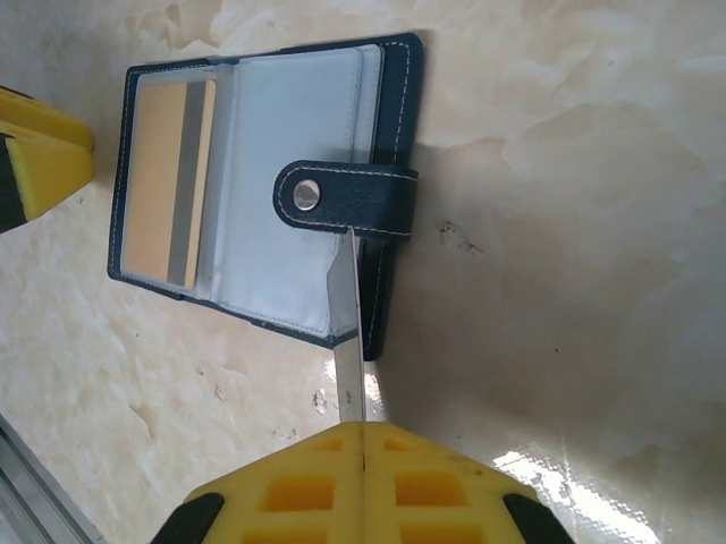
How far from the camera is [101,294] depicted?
0.808ft

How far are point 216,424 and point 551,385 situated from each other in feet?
0.466

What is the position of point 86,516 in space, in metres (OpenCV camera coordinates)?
(-0.163, 0.141, 0.259)

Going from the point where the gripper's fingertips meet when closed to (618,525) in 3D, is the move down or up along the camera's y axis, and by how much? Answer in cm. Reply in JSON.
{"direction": "down", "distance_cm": 2.8}

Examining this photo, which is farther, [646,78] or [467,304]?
[467,304]

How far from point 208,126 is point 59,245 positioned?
0.160 metres

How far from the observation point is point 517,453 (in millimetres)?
125

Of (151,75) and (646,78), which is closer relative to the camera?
(646,78)

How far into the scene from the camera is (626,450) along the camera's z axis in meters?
0.110

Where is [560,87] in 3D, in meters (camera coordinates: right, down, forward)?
(0.052, -0.050, 0.117)

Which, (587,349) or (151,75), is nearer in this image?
(587,349)

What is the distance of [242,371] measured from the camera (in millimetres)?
185

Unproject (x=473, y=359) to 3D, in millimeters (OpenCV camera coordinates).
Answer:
(33, 24, 132)

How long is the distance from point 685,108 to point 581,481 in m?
0.096

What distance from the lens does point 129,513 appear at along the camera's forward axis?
235mm

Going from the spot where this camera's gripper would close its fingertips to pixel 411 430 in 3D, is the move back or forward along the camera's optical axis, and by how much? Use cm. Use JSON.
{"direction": "forward", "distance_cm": 5.0}

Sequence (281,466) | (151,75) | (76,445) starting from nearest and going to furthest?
1. (281,466)
2. (151,75)
3. (76,445)

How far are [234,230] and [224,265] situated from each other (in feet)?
0.050

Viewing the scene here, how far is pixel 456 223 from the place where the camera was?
134mm

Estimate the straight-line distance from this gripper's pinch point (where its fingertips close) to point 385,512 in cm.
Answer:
3.4

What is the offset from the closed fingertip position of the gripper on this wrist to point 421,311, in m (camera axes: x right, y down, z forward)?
(0.018, -0.025, 0.047)

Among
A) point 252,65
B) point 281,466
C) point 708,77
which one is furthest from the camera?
point 252,65

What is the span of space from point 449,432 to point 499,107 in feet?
0.319

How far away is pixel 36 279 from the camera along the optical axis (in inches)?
11.42

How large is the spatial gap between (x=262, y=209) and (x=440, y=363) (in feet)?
0.280

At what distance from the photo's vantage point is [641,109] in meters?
0.108

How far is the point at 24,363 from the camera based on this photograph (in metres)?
0.303
